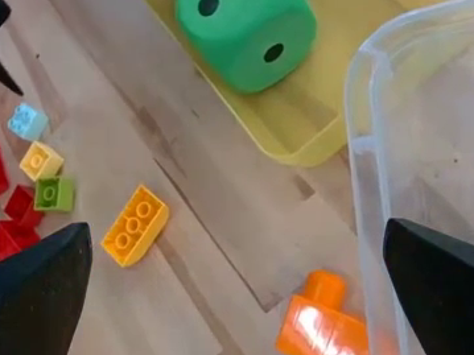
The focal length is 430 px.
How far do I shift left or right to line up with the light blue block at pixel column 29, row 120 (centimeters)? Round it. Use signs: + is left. +20
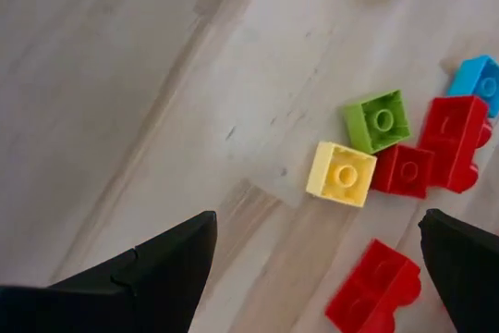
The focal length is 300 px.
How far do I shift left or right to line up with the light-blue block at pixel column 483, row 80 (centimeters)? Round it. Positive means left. -12
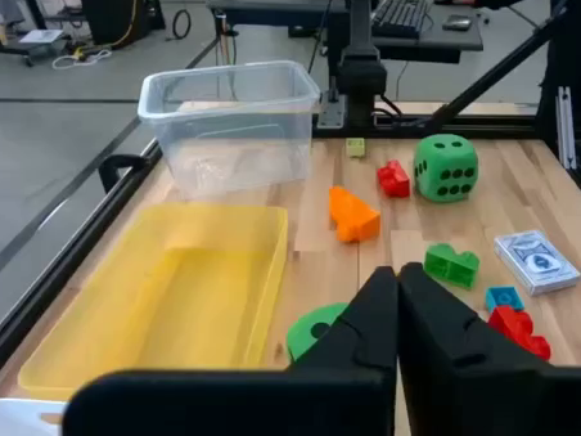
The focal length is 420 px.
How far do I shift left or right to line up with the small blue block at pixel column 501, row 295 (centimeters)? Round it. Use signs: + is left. -16
